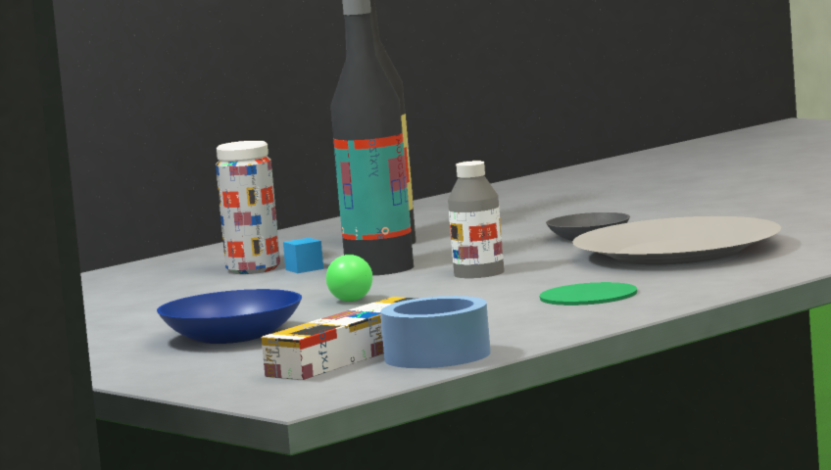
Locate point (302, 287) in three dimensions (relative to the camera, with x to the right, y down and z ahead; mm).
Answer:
(-122, 57, 3291)

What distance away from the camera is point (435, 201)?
3.817m

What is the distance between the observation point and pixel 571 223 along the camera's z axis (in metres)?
3.481

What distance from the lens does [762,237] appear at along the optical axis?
10.726 ft

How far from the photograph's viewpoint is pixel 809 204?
355.4 cm

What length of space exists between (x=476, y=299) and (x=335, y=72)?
36.01 inches

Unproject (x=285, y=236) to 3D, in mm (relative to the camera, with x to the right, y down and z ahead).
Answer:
(-155, 2, 3642)

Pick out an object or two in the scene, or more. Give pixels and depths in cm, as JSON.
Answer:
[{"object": "ball", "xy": [349, 278], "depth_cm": 315.7}, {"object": "bowl", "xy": [584, 223], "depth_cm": 348.3}]

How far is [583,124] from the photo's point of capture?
403.1cm

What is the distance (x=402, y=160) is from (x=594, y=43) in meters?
0.769

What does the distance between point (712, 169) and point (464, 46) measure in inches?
13.93

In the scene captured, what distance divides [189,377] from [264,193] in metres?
0.555

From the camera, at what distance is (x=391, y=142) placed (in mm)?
3310

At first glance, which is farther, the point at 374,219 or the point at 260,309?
the point at 374,219

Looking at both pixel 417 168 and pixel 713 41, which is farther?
pixel 713 41

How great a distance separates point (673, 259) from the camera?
3.229 metres

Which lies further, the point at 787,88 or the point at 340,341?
the point at 787,88

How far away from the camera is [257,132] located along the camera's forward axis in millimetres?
3664
